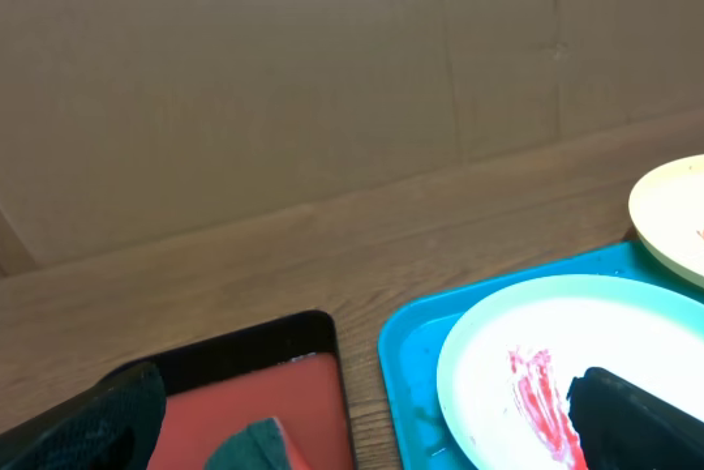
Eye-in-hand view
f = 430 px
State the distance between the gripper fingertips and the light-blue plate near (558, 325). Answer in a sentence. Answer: The light-blue plate near (558, 325) is located 25.7 cm from the end effector's fingertips.
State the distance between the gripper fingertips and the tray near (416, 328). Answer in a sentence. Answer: The tray near (416, 328) is located 25.4 cm from the end effector's fingertips.
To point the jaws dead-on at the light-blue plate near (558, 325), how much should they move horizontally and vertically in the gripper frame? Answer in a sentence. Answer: The alignment correction needed for the light-blue plate near (558, 325) in the gripper frame is 13.8 cm to the right and 12.3 cm down.
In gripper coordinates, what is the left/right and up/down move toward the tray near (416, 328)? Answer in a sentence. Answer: The sideways and vertical offset from the gripper's axis to the tray near (416, 328) is 3.8 cm to the right and 14.5 cm down.
